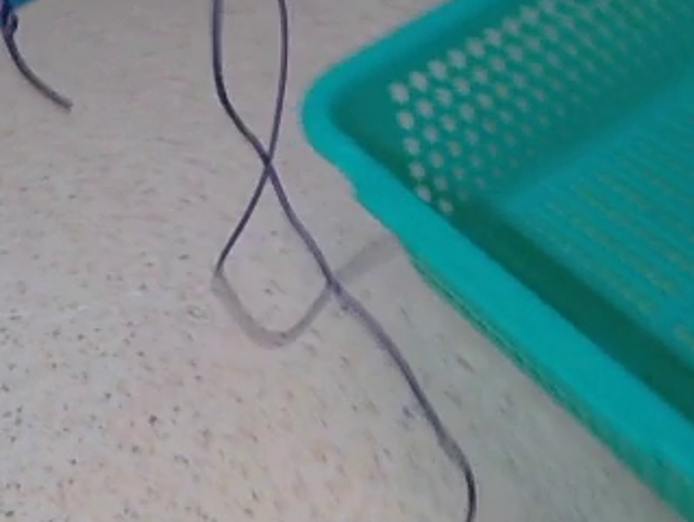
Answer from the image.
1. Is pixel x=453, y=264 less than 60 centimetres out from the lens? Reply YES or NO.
YES
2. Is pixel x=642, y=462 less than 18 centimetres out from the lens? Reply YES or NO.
NO
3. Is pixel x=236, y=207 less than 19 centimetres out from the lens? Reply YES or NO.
NO
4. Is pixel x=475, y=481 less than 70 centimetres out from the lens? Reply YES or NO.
YES
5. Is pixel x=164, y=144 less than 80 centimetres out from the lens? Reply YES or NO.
YES
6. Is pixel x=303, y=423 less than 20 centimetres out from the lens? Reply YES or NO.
NO
